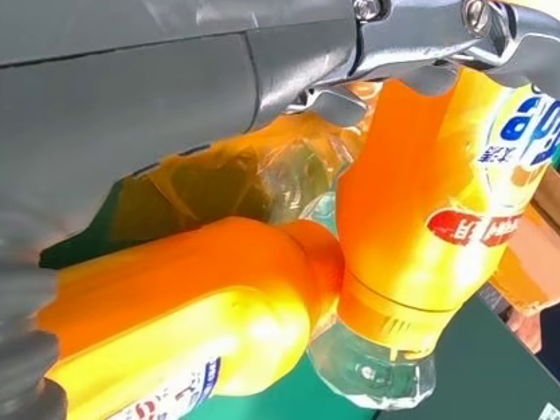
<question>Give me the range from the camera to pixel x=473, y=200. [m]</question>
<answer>The estimated depth of pixel x=473, y=200 from the camera is 0.193 metres.</answer>
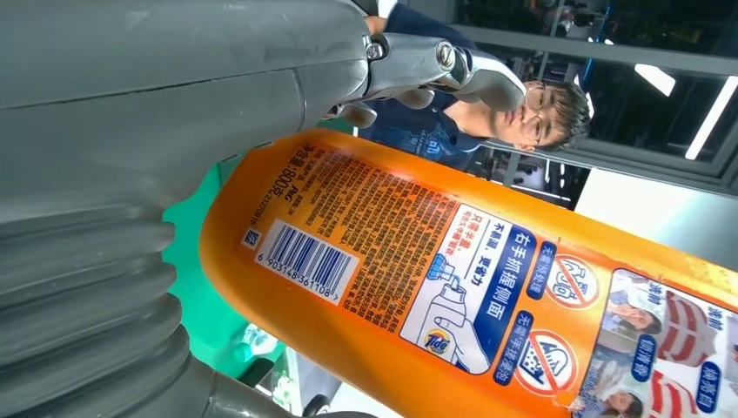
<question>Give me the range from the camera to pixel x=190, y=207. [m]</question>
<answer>The estimated depth of pixel x=190, y=207 from the camera is 0.491 metres.</answer>
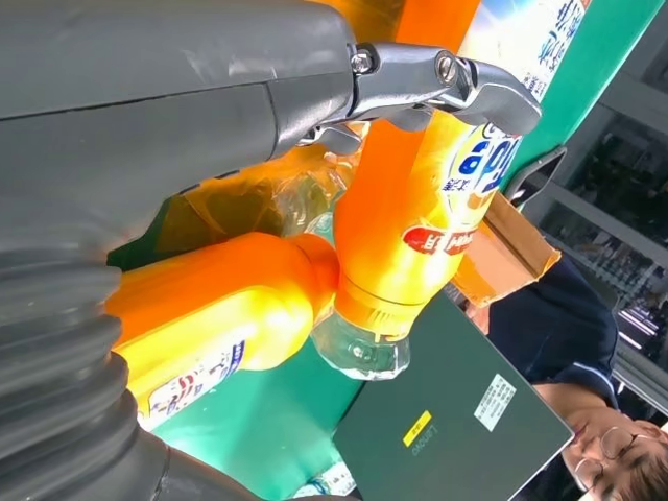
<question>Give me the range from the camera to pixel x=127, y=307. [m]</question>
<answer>The estimated depth of pixel x=127, y=307 from the camera is 0.183 metres.</answer>
